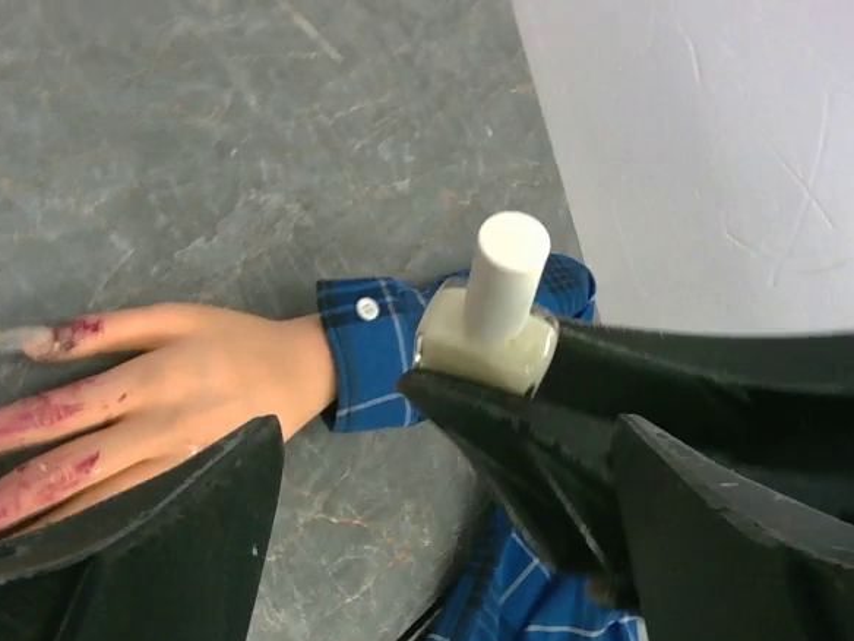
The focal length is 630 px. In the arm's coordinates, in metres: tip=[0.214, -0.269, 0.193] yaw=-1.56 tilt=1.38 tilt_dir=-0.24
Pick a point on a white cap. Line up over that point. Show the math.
White cap: at (512, 242)
Spot straight below the gripper: (82, 502)
Gap right in the picture ~ -0.017 m (as if seen from straight overhead; perspective puts the point's pixel right of the landing spot)
Gap up in the picture ~ 0.033 m
Picture right, in the arm's axes = (cos(yaw), sin(yaw)) = (cos(-1.56), sin(-1.56)) = (0.011, -1.000)
Picture up, in the arm's axes = (-sin(yaw), cos(yaw)) = (1.000, 0.011)
Move = gap right * picture right + gap up * picture up = -0.017 * (0.011, -1.000) + 0.033 * (1.000, 0.011) = (0.033, 0.017) m
Goal = tip + move = (0.214, -0.269) + (0.033, 0.017) = (0.247, -0.252) m
Length of the move = sqrt(0.033**2 + 0.017**2) = 0.037 m
Lined up before moving (within 0.02 m)? 0.037 >= 0.02, so no
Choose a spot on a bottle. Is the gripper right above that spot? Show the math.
Bottle: at (486, 335)
Spot straight below the gripper: (82, 502)
Gap right in the picture ~ 0.003 m
Gap up in the picture ~ 0.023 m
Picture right, in the arm's axes = (cos(yaw), sin(yaw)) = (cos(-1.56), sin(-1.56)) = (0.011, -1.000)
Picture up, in the arm's axes = (-sin(yaw), cos(yaw)) = (1.000, 0.011)
Move = gap right * picture right + gap up * picture up = 0.003 * (0.011, -1.000) + 0.023 * (1.000, 0.011) = (0.023, -0.003) m
Goal = tip + move = (0.214, -0.269) + (0.023, -0.003) = (0.237, -0.272) m
Length of the move = sqrt(0.023**2 + (-0.003)**2) = 0.023 m
Lined up (within 0.02 m)? 0.023 >= 0.02, so no
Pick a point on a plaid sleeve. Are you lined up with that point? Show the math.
Plaid sleeve: at (370, 308)
Spot straight below the gripper: (82, 502)
Gap right in the picture ~ 0.104 m
Gap up in the picture ~ 0.111 m
Picture right, in the arm's axes = (cos(yaw), sin(yaw)) = (cos(-1.56), sin(-1.56)) = (0.011, -1.000)
Picture up, in the arm's axes = (-sin(yaw), cos(yaw)) = (1.000, 0.011)
Move = gap right * picture right + gap up * picture up = 0.104 * (0.011, -1.000) + 0.111 * (1.000, 0.011) = (0.112, -0.103) m
Goal = tip + move = (0.214, -0.269) + (0.112, -0.103) = (0.326, -0.372) m
Length of the move = sqrt(0.112**2 + (-0.103)**2) = 0.152 m
Lined up (within 0.02 m)? 0.152 >= 0.02, so no
